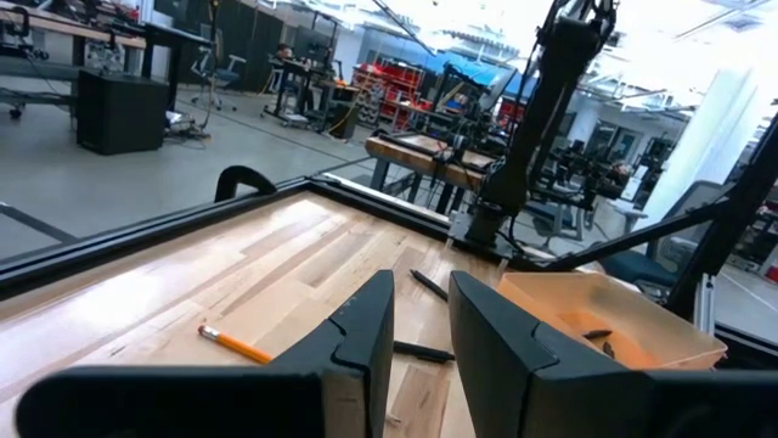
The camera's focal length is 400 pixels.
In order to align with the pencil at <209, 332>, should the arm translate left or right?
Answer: left
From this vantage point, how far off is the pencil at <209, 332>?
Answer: about 0.345 m
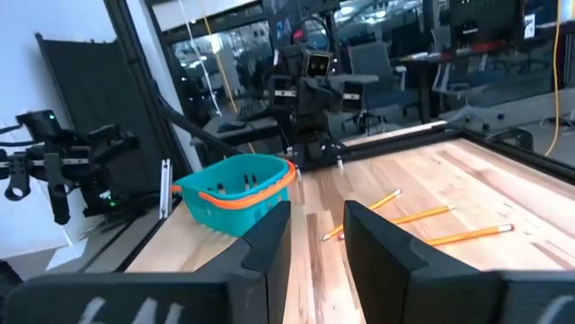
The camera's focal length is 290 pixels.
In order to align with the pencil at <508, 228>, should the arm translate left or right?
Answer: right
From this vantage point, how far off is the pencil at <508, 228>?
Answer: about 0.375 m
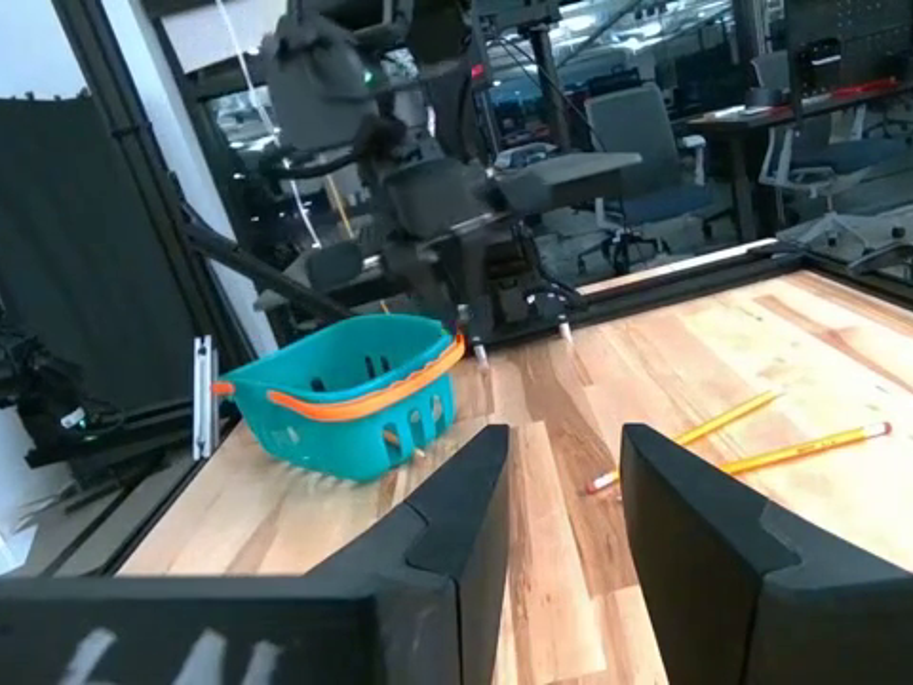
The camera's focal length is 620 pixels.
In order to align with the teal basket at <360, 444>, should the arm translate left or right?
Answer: left
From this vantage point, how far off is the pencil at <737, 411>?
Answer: about 0.481 m
